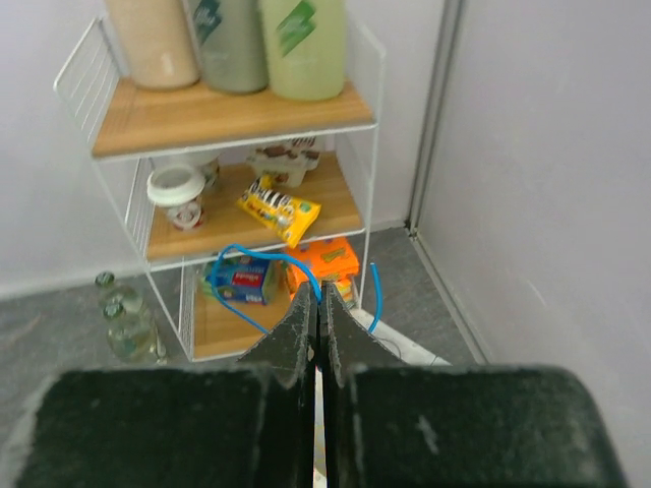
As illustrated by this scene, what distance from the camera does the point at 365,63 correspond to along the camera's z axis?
441 mm

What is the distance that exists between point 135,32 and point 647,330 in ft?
2.070

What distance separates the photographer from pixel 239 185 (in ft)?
1.988

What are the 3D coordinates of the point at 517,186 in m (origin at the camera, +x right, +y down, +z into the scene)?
(0.278, -0.083, 0.567)

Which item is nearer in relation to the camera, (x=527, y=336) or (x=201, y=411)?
(x=201, y=411)

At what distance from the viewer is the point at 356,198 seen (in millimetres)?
590

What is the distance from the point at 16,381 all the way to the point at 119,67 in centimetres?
54.6

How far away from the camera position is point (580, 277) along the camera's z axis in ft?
1.570

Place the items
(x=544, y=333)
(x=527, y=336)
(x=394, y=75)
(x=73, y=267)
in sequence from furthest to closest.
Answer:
(x=73, y=267) → (x=394, y=75) → (x=527, y=336) → (x=544, y=333)

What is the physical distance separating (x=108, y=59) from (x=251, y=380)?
57.1 centimetres

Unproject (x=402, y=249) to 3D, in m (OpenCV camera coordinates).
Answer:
(0.169, 0.011, 0.857)

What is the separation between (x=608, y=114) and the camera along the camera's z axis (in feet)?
1.325

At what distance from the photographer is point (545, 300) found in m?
0.547

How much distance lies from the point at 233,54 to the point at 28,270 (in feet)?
2.161

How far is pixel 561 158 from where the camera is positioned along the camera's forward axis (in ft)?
1.561

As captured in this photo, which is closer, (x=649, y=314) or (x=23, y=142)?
(x=649, y=314)

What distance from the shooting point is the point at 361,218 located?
555 mm
